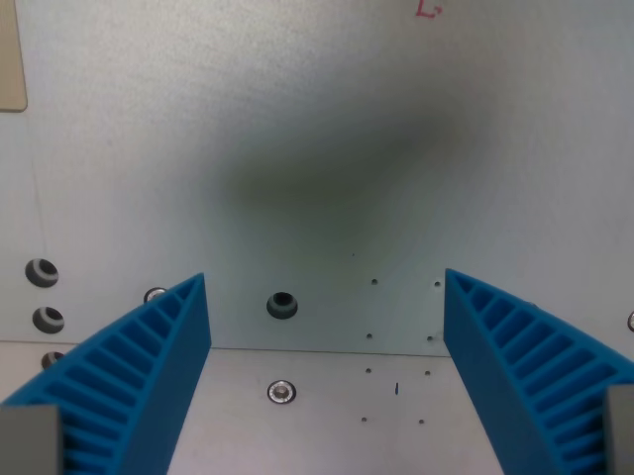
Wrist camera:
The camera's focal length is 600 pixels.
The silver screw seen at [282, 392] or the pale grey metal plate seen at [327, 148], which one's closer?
the pale grey metal plate

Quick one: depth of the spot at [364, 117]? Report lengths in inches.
10.1 inches

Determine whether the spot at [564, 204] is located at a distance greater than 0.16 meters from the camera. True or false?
true

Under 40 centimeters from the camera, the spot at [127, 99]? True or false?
true

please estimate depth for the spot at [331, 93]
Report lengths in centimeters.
25.2 centimeters

